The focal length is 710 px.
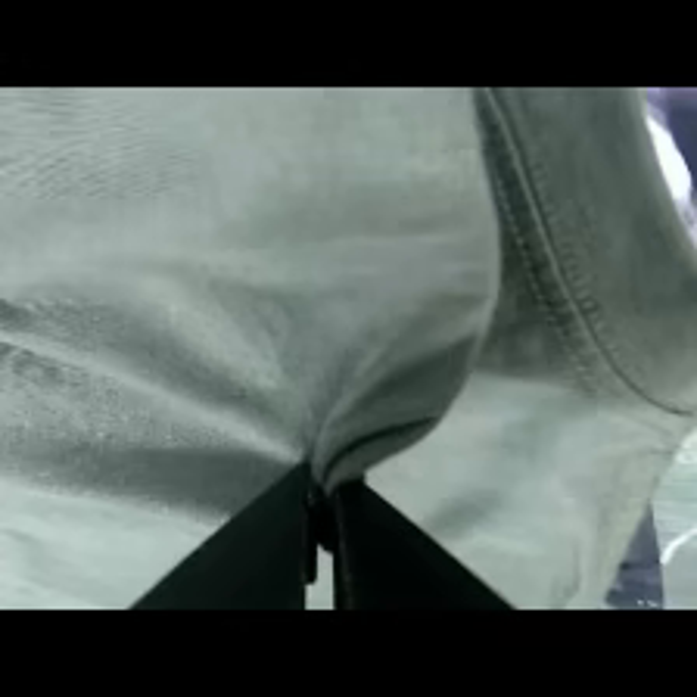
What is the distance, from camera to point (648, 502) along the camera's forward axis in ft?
0.739

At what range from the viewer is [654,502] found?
8.88 inches

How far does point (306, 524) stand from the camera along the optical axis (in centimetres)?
13.3

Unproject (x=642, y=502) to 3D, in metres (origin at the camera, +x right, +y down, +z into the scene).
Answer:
(0.106, 0.036, 0.224)

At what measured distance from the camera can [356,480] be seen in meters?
0.155

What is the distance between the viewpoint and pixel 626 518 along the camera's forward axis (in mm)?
229

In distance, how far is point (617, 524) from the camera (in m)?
0.231

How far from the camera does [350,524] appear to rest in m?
0.131

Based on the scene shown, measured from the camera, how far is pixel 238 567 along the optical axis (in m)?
0.109

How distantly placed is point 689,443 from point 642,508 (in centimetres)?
3.0

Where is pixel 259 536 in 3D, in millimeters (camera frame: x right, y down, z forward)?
(-7, 25, 121)

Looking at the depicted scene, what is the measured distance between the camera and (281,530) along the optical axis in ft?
0.410

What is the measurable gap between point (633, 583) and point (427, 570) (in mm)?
181

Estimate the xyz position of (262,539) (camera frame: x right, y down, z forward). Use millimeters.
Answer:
(-7, 26, 120)

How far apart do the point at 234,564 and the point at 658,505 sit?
16.9cm
